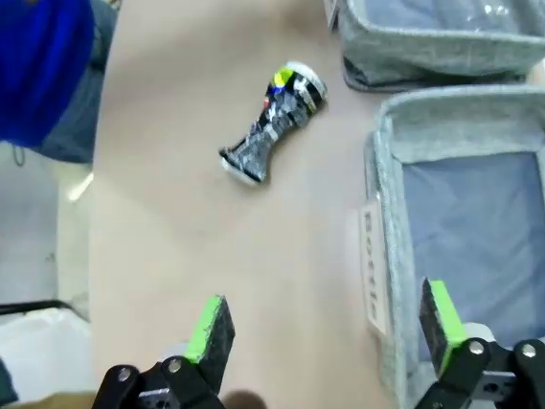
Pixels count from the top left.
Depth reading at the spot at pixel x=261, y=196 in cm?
37.0
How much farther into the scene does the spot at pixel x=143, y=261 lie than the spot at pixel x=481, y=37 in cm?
15.5
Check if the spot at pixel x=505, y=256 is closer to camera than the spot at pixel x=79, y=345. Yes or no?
yes
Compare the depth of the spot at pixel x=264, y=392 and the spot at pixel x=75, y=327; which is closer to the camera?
spot at pixel x=264, y=392
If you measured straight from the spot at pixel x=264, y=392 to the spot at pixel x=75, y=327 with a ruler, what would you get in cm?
144.8
